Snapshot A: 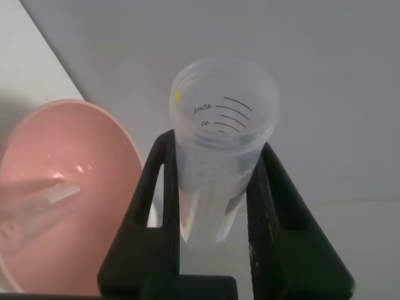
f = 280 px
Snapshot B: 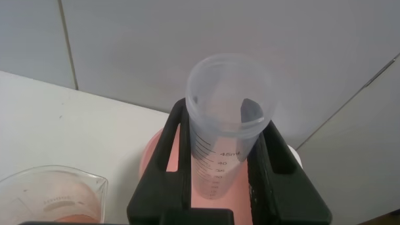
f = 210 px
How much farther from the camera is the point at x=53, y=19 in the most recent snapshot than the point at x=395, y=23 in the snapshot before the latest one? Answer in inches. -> 1.7 inches
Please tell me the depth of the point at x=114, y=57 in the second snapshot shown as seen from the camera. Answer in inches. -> 11.4 inches
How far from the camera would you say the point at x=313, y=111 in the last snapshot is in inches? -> 13.0 inches
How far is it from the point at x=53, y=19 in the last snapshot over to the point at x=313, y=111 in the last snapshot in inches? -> 14.9 inches
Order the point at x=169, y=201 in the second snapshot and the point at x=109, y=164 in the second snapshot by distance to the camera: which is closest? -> The point at x=169, y=201 in the second snapshot
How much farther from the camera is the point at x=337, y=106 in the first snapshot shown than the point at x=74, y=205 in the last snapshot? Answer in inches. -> 2.6 inches
